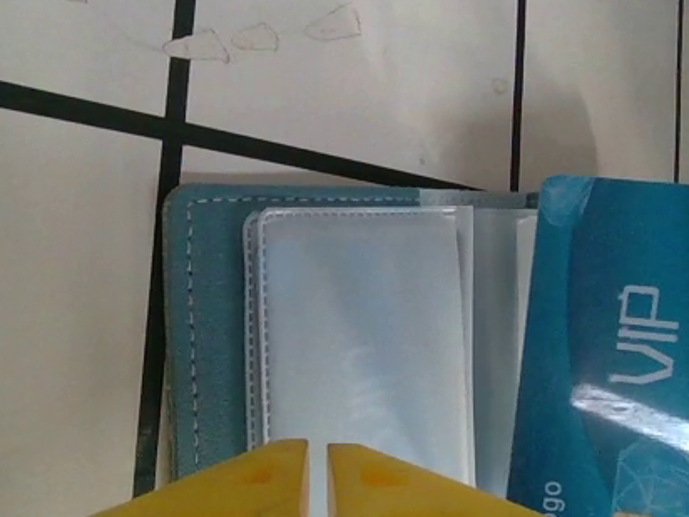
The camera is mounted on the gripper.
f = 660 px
Q: Quick one: depth of point (171, 363)? [cm]
A: 11.1 cm
Q: Need depth of point (534, 7) from the camera. [cm]
A: 18.4 cm
Q: I'd like the distance from the camera to point (668, 39). [cm]
A: 24.0 cm
Q: Point (382, 241) or point (47, 193): which one is nearer the camera?
A: Point (47, 193)
Q: Say how much deeper point (358, 62) sits than point (114, 82). [cm]
A: 3.6 cm
